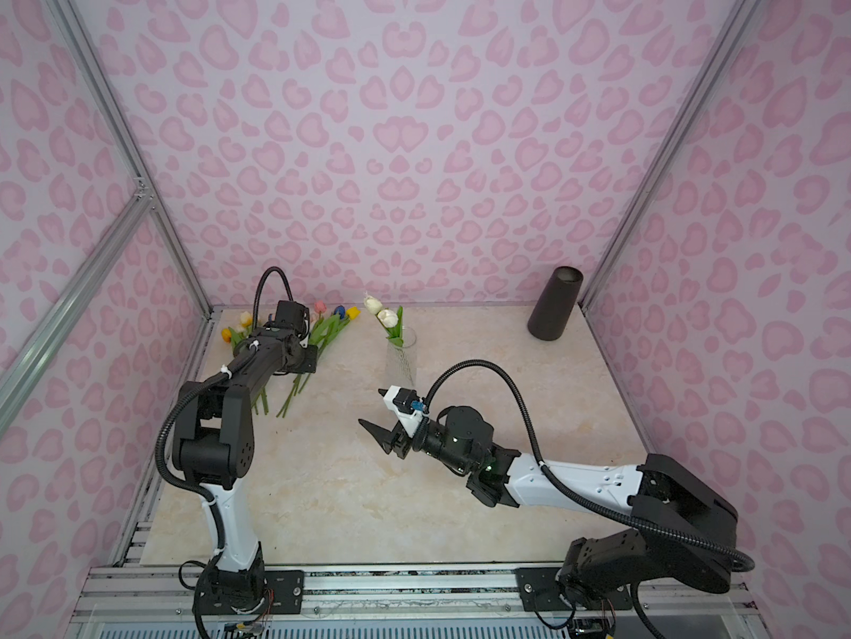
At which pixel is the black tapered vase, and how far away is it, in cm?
(552, 310), 107.9 cm
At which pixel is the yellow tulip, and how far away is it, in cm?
(350, 314), 117.7 cm
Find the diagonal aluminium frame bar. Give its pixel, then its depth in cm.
(88, 269), 74.6 cm
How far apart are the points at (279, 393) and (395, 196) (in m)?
0.581
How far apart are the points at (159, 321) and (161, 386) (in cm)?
16.9
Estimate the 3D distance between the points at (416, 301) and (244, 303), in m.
0.541
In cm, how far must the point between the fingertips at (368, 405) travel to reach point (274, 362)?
19.2
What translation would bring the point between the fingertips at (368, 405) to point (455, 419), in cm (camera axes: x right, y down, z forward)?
13.4, -0.1, -14.2
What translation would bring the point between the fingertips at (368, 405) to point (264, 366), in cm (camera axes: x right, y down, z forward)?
-16.8, -8.0, -9.7
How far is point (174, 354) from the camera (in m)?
1.102
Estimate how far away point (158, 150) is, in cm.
89.4
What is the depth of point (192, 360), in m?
1.154
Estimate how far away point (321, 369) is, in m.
1.085
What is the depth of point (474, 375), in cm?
107.2
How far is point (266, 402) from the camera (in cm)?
101.1
